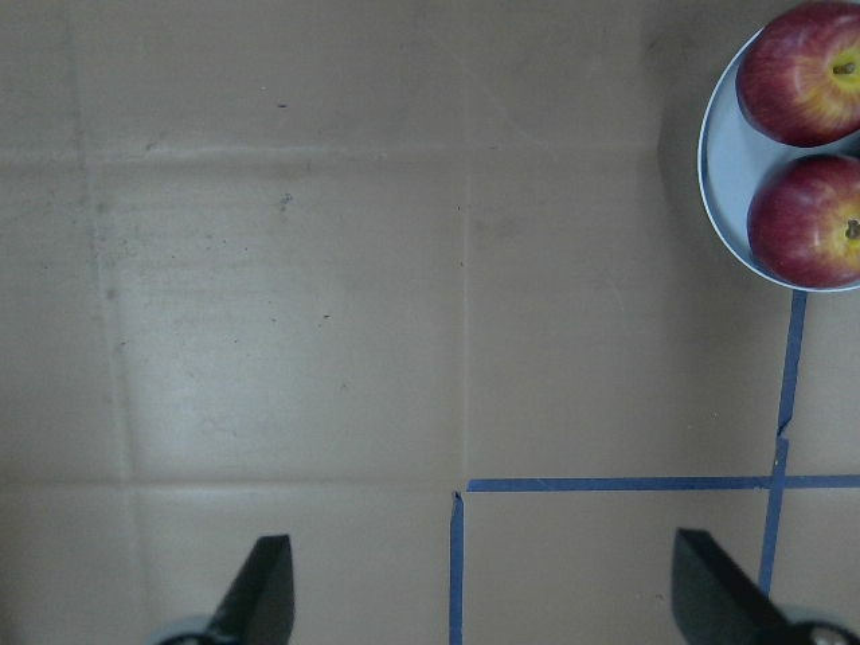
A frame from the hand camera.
Prompt: From the camera's view, which side of the gripper is the apple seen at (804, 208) not on, left or right?
[A] right
[B] left
Response: [B]

Prompt: Tapping the apple on its left edge sends it which way, toward the centre or away from the centre of the image?
[A] toward the centre
[B] away from the centre
Response: [B]

